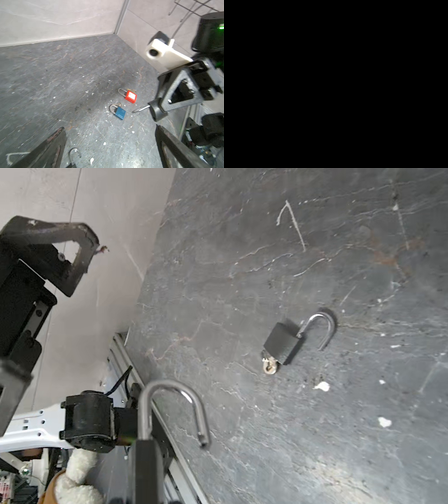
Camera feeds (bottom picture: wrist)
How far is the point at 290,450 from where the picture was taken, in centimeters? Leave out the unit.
30.1

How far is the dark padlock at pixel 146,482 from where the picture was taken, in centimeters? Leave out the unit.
8.3

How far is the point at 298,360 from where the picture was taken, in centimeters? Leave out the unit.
31.2

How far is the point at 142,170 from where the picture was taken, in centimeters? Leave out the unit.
65.0

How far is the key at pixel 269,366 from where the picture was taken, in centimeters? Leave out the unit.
33.3

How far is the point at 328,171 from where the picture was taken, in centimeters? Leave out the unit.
32.6

